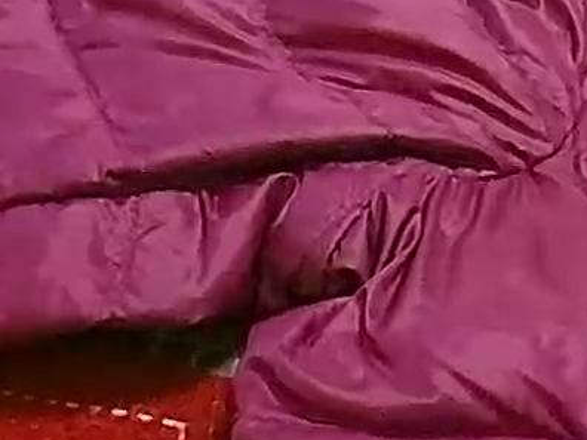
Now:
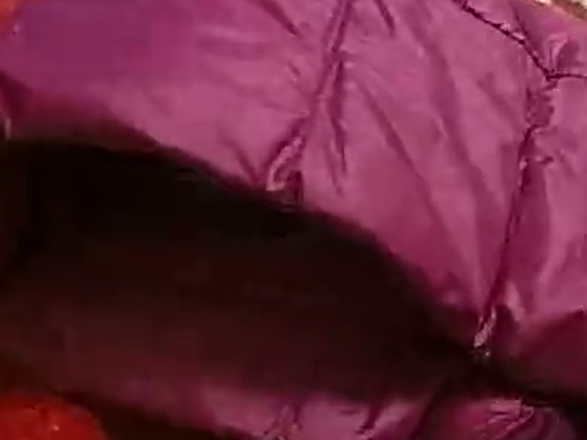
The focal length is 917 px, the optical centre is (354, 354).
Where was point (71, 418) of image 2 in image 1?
out of view
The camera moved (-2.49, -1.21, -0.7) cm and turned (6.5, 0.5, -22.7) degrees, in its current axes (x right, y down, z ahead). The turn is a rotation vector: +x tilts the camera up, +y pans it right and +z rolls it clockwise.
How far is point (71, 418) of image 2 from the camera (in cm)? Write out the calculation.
Same point in image 1: out of view, so can't triangulate
Depth by eye: about 13.5 cm
